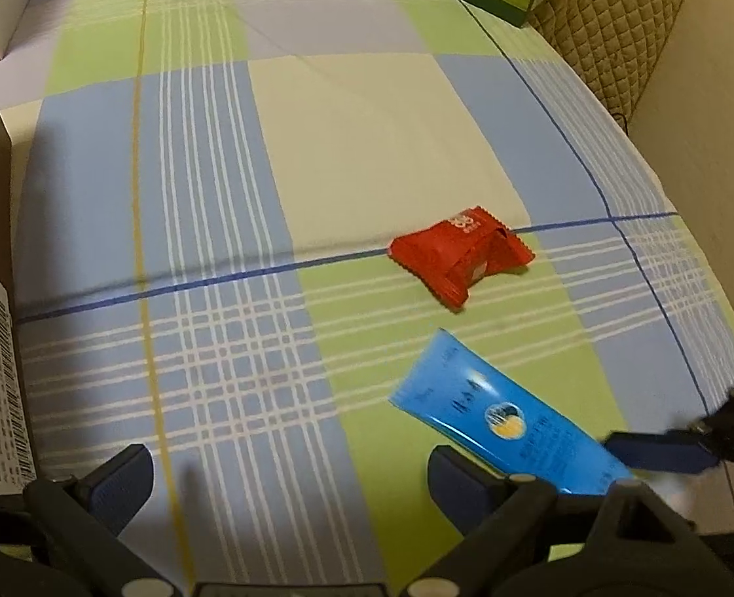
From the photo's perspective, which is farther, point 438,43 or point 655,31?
point 655,31

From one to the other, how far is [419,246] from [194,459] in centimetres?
14.0

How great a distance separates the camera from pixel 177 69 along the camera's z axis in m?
0.284

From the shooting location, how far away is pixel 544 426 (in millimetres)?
203

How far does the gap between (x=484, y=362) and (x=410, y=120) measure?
163 mm

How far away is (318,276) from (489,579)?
17.8cm

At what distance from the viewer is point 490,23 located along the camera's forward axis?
394mm

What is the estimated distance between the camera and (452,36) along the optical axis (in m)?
0.365

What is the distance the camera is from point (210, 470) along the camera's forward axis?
17.6 cm

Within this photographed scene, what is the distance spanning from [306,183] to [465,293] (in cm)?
10.0

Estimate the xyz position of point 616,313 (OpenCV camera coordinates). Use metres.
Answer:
(0.146, 0.006, 0.258)

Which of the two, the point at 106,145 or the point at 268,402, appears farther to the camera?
the point at 106,145

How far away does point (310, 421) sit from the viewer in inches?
7.64

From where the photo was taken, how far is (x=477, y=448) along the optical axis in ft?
0.650

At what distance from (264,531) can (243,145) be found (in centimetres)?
20.1

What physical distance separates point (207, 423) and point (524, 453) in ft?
0.445

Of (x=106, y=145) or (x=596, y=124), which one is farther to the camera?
(x=596, y=124)

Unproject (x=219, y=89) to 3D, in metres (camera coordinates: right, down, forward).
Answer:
(-0.089, -0.134, 0.279)

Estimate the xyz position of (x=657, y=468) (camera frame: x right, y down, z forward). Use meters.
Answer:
(0.138, 0.074, 0.188)

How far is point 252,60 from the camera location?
0.300 meters

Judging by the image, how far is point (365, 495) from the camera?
183mm

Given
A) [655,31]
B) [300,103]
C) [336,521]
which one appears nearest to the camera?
[336,521]

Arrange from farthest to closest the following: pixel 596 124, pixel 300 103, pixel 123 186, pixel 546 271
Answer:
pixel 596 124, pixel 300 103, pixel 546 271, pixel 123 186
